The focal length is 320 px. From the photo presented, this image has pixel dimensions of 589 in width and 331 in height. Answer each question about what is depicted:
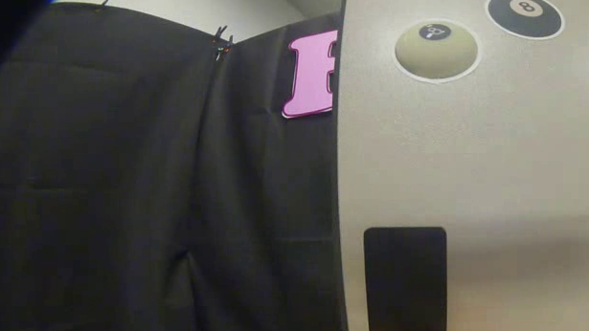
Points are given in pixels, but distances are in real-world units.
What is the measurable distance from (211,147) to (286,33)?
52.3 cm

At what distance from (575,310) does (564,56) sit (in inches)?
6.20

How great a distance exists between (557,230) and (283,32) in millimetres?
1155

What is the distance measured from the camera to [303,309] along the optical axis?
2.538 feet

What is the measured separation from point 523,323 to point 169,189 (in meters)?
1.219

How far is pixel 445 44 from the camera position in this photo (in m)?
0.148

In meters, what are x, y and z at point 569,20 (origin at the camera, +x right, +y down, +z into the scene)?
(0.144, -0.117, 0.112)

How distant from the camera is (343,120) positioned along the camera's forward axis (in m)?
0.165

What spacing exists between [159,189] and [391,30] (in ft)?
3.980

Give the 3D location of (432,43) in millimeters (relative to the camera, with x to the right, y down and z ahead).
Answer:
(69, -83, 152)

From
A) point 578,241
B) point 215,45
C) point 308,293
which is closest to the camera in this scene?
point 578,241

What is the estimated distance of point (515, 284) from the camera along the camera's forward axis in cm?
10.1

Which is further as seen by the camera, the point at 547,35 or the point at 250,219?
the point at 250,219

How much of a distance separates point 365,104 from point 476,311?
0.133 m

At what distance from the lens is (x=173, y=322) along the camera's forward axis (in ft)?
3.141

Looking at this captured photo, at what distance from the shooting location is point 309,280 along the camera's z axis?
77.7cm

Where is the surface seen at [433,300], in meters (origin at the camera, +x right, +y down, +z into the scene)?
(0.049, 0.056, 0.093)

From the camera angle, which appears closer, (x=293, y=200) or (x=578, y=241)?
(x=578, y=241)

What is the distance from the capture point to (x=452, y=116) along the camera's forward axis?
13.5cm

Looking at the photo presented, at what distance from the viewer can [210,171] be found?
3.516 ft

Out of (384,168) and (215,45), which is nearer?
(384,168)

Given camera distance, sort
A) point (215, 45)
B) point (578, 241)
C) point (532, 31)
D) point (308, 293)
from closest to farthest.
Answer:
point (578, 241) → point (532, 31) → point (308, 293) → point (215, 45)

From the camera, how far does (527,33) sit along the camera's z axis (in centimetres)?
12.6
